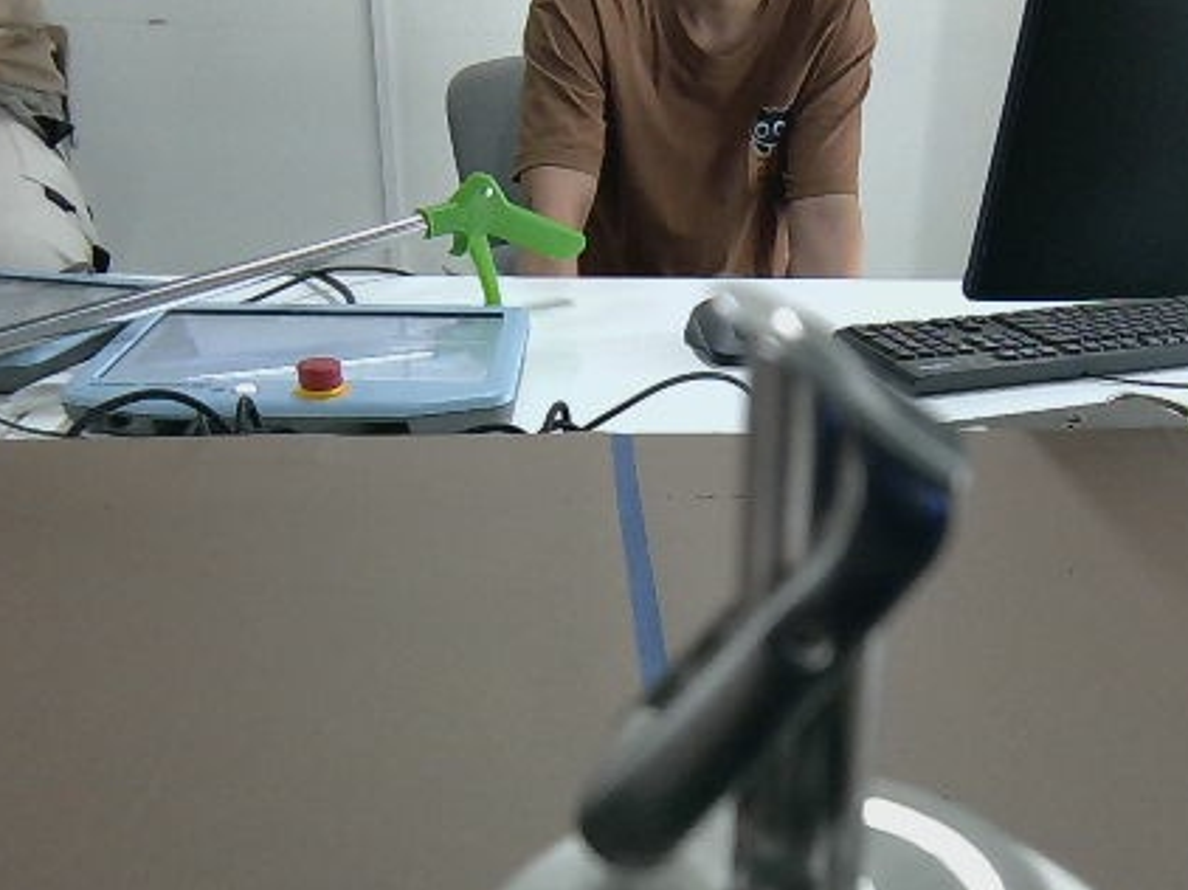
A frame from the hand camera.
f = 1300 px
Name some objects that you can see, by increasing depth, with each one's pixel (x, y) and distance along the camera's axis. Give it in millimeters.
1. black computer mouse: [710, 333], 1087 mm
2. gray office chair: [482, 97], 1760 mm

